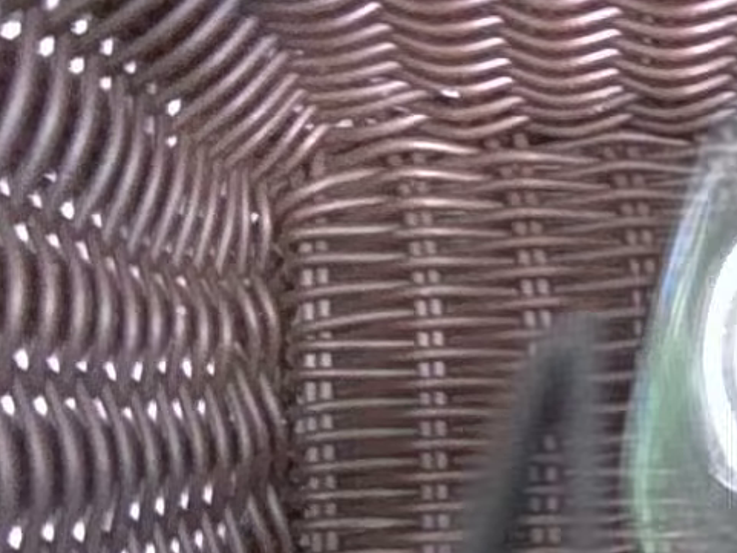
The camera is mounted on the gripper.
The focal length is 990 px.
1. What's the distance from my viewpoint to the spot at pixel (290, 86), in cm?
18.7cm
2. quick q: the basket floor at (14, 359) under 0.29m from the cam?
yep
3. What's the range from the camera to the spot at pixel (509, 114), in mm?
193mm
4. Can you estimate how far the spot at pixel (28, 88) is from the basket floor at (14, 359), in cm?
3.5cm
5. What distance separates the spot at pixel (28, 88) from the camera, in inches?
5.7in
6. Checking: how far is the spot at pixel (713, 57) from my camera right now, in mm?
171mm
